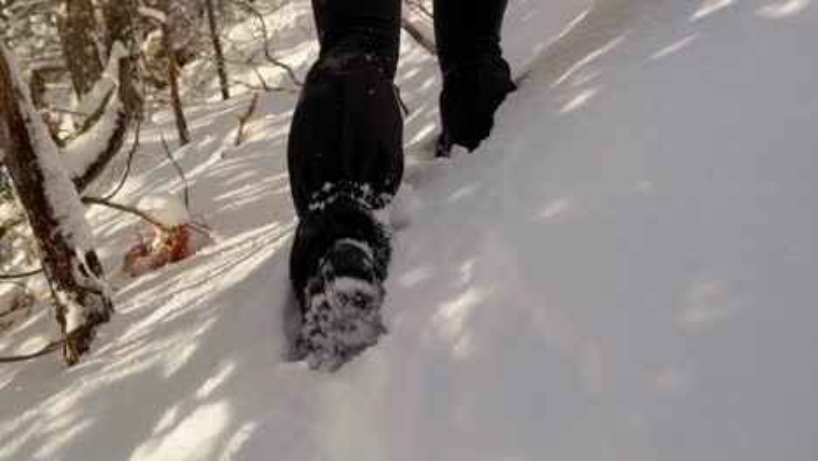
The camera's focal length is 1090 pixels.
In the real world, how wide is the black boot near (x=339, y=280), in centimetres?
Approximately 12.7 cm.
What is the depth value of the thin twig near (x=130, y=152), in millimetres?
Depth: 2610 mm.
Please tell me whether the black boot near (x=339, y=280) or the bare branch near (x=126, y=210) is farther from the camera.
The farther one is the bare branch.
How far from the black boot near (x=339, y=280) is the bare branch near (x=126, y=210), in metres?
Looks like 1.552 m.
